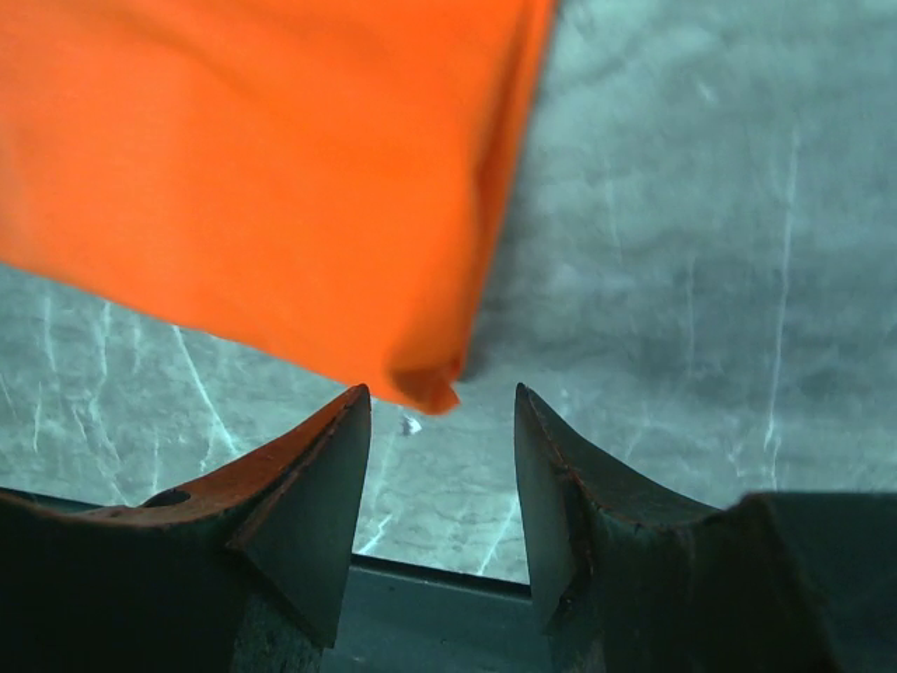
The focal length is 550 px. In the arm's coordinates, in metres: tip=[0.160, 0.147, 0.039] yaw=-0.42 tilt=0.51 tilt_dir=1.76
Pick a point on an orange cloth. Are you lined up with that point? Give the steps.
Orange cloth: pixel (278, 175)
Where the gripper would land: (476, 347)
Error right in the picture ~ -0.059 m
Error up in the picture ~ 0.052 m
Picture right, in the arm's axes = (cos(yaw), sin(yaw)) = (cos(-0.42), sin(-0.42)) = (0.913, -0.408)
Picture up, in the arm's axes = (-sin(yaw), cos(yaw)) = (0.408, 0.913)
Move = error right * picture right + error up * picture up = -0.059 * (0.913, -0.408) + 0.052 * (0.408, 0.913) = (-0.033, 0.072) m
Target = tip + move = (0.160, 0.147) + (-0.033, 0.072) = (0.127, 0.219) m
Distance to move = sqrt((-0.033)**2 + 0.072**2) = 0.079 m
Lined up (within 0.02 m)? 0.079 >= 0.02, so no
